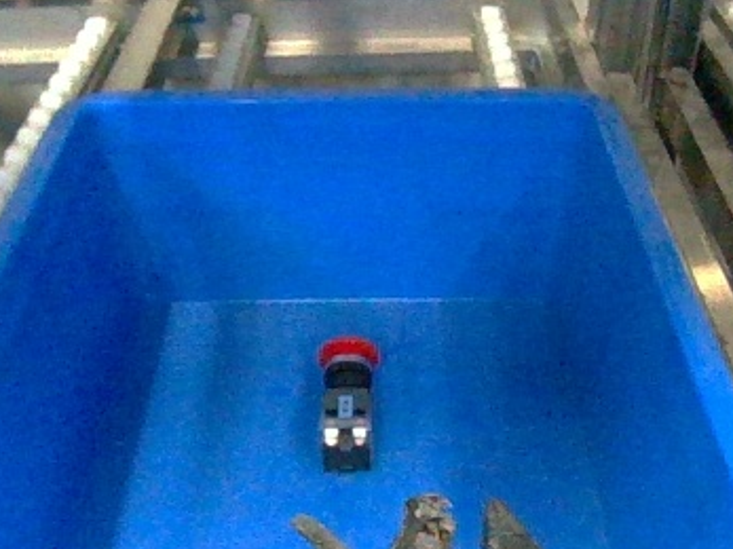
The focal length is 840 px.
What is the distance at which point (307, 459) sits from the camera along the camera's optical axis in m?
0.535

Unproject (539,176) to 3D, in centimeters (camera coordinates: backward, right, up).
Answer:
(-58.2, 11.9, 6.7)

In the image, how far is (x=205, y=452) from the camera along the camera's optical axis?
53.3 centimetres

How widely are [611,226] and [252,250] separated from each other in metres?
0.257

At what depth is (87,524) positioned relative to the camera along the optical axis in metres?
0.487

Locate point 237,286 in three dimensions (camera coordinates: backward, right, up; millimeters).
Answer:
(-637, -96, -10)

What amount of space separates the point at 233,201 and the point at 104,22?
0.484 m

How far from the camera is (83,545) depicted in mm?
477

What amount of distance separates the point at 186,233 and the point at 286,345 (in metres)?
0.108

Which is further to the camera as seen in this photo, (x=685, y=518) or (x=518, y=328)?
(x=518, y=328)

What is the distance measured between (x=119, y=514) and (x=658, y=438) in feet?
1.019

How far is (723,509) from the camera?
32.3cm

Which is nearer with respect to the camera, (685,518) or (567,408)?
(685,518)

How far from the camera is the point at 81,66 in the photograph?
0.908 meters

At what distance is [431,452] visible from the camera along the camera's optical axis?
0.524m

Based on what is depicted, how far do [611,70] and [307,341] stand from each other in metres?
0.525

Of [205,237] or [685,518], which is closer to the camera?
[685,518]

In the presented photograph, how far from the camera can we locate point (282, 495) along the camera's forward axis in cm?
50.4

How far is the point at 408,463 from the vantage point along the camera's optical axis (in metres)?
0.509

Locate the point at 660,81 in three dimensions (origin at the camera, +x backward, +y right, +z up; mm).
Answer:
(-892, 309, 203)

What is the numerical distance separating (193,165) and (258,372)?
5.86 inches
